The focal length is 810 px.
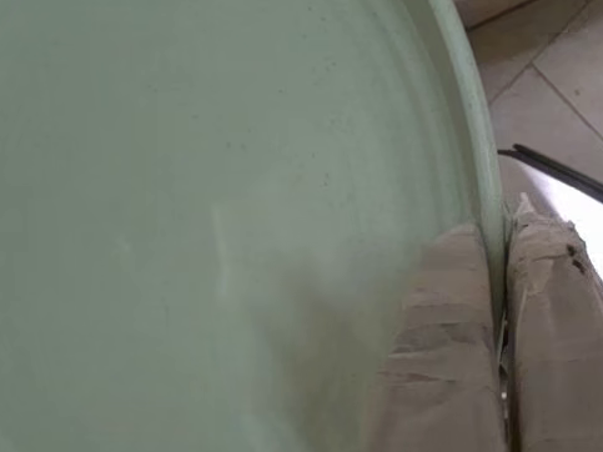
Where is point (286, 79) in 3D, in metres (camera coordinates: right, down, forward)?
(-0.003, -0.034, 0.194)

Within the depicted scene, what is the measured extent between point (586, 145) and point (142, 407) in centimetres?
84.2

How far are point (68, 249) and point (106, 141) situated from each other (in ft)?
0.109

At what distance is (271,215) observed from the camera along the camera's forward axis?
0.205 metres

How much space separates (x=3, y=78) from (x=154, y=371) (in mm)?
86

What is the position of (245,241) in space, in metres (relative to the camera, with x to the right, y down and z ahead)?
(-0.013, 0.004, 0.210)

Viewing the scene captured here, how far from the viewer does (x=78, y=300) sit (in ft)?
0.770

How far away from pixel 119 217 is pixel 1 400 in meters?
0.064

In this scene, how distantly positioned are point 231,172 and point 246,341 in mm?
44

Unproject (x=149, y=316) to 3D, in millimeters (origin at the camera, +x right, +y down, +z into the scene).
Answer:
(-40, 25, 227)

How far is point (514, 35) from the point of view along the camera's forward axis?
3.266ft

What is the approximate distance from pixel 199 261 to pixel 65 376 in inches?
2.15

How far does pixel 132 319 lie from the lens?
0.751 ft

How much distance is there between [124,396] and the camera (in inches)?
9.09

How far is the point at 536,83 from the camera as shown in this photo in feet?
3.232

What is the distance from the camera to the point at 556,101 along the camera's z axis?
3.195 feet

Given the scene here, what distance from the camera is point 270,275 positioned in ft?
0.681

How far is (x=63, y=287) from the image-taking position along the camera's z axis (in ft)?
0.774
